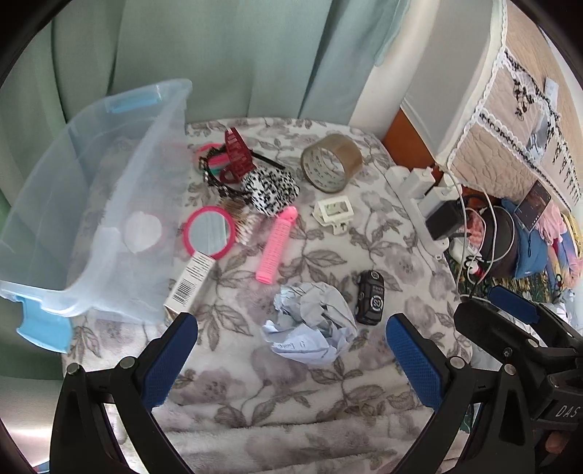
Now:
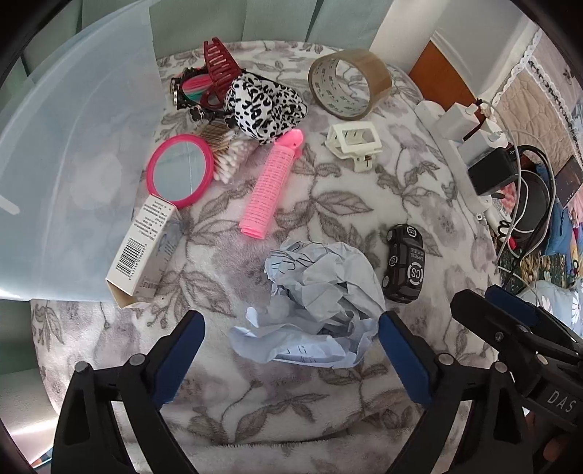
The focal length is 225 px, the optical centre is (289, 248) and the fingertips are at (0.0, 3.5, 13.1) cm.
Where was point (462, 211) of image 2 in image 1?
[422, 254]
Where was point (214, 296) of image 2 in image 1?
[237, 322]
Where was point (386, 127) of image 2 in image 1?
[359, 195]
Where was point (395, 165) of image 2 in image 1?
[364, 226]
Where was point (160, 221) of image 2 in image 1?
[205, 269]
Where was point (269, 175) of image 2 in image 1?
[274, 240]
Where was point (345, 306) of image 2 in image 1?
[326, 319]
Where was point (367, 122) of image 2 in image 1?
[343, 196]
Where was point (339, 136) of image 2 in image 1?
[322, 210]
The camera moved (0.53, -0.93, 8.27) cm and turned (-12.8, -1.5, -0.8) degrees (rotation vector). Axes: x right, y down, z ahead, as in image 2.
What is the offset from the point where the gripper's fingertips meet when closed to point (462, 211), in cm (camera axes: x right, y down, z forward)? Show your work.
In image 1: (422, 254)
Lens distortion: too large to triangulate
Depth ≈ 19.5 cm
Right of the camera ≈ 19.5 cm
Down from the camera ≈ -4.1 cm
From the fingertips = (right, down, depth) - fingertips = (19.5, -4.1, 19.5) - (0.0, 3.5, 13.1) = (19.5, -7.6, 6.4) cm
Between the fingers? no
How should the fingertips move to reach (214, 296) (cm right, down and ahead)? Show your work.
In image 1: (237, 322)
Lens distortion: small
Corrected for the turn = (237, 322) rotated by (12.8, 1.5, 0.8) degrees = (245, 268)
Disparity in x = 245 - 214 = 31 px
Pixels from centre = 245 - 289 = -44 px
Depth = (focal length * move right - pixels from centre * move ahead) / disparity = (225 * 0.53 - (-44) * 8.27) / 31 = (119.25 - (-363.88)) / 31 = 483.13 / 31 = 15.6 cm
Right of the camera ≈ -5.6 cm
Down from the camera ≈ 3.6 cm
From the fingertips = (right, down, depth) - fingertips = (-5.6, 3.6, 15.6) - (0.0, 3.5, 13.1) = (-5.6, 0.1, 2.5) cm
Between the fingers? no
